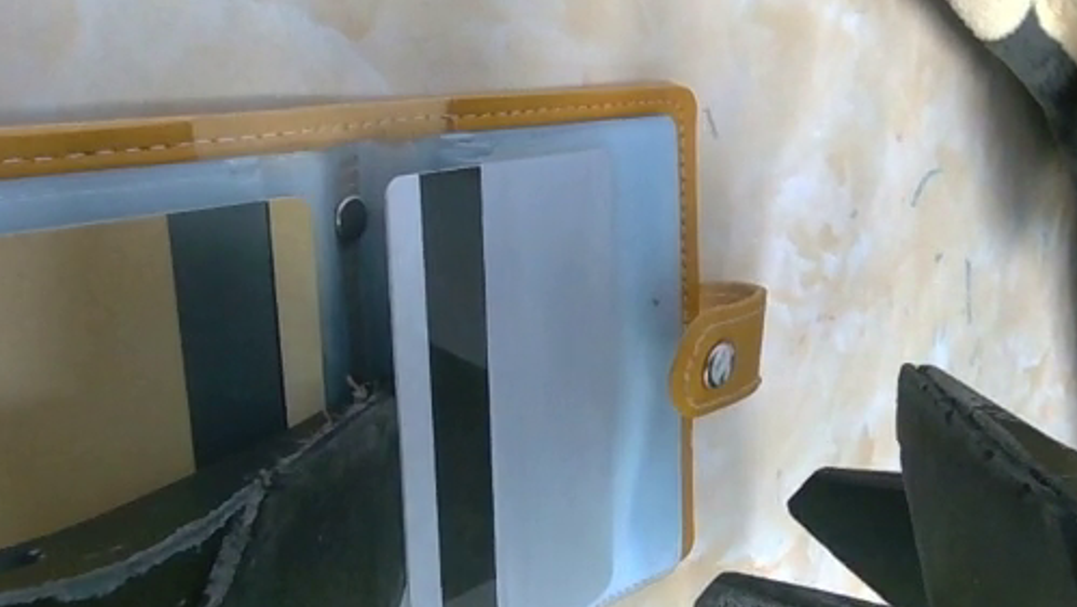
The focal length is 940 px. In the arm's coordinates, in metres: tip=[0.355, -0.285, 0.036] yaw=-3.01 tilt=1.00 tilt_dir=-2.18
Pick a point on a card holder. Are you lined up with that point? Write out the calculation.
Card holder: at (63, 212)
Where the gripper would land if lowered vertically: (566, 361)
Error right in the picture ≈ -0.073 m
Error up in the picture ≈ 0.034 m
Picture right, in the arm's axes = (cos(yaw), sin(yaw)) = (cos(-3.01), sin(-3.01)) = (-0.991, -0.131)
Picture up, in the arm's axes = (-sin(yaw), cos(yaw)) = (0.131, -0.991)
Move = error right × picture right + error up × picture up = -0.073 × (-0.991, -0.131) + 0.034 × (0.131, -0.991) = (0.077, -0.024) m
Target = tip + move = (0.355, -0.285) + (0.077, -0.024) = (0.432, -0.309) m
Distance to move = √(0.077² + (-0.024)²) = 0.081 m
Lined up (within 0.02 m)? 0.081 ≥ 0.02, so no
